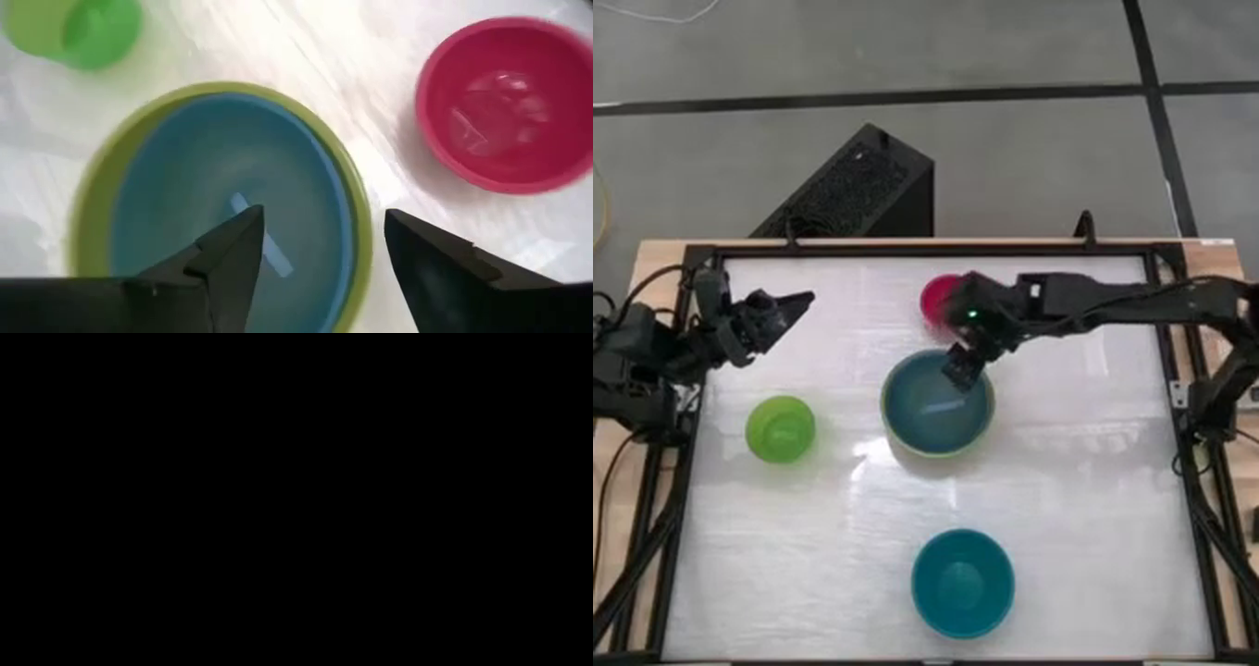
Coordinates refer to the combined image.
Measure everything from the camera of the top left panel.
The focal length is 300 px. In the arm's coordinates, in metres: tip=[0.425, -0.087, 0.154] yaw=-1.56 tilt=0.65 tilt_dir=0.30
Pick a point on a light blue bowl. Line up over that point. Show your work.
Light blue bowl: pixel (232, 203)
Spot straight below the gripper: (345, 233)
Gap right in the picture ≈ -0.082 m
Gap up in the picture ≈ 0.021 m
Picture right, in the arm's axes = (cos(yaw), sin(yaw)) = (cos(-1.56), sin(-1.56)) = (0.011, -1.000)
Picture up, in the arm's axes = (-sin(yaw), cos(yaw)) = (1.000, 0.011)
Move = gap right × picture right + gap up × picture up = -0.082 × (0.011, -1.000) + 0.021 × (1.000, 0.011) = (0.020, 0.082) m
Goal = tip + move = (0.425, -0.087) + (0.020, 0.082) = (0.445, -0.005) m
Length of the move = √(0.020² + 0.082²) = 0.084 m
Lined up before the move (within 0.02 m)? 0.084 ≥ 0.02, so no
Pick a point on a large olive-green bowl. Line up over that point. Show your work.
Large olive-green bowl: pixel (88, 195)
Spot straight below the gripper: (345, 233)
Gap right in the picture ≈ -0.157 m
Gap up in the picture ≈ 0.020 m
Picture right, in the arm's axes = (cos(yaw), sin(yaw)) = (cos(-1.56), sin(-1.56)) = (0.011, -1.000)
Picture up, in the arm's axes = (-sin(yaw), cos(yaw)) = (1.000, 0.011)
Move = gap right × picture right + gap up × picture up = -0.157 × (0.011, -1.000) + 0.020 × (1.000, 0.011) = (0.018, 0.157) m
Goal = tip + move = (0.425, -0.087) + (0.018, 0.157) = (0.443, 0.070) m
Length of the move = √(0.018² + 0.157²) = 0.158 m
Lined up before the move (within 0.02 m)? 0.158 ≥ 0.02, so no
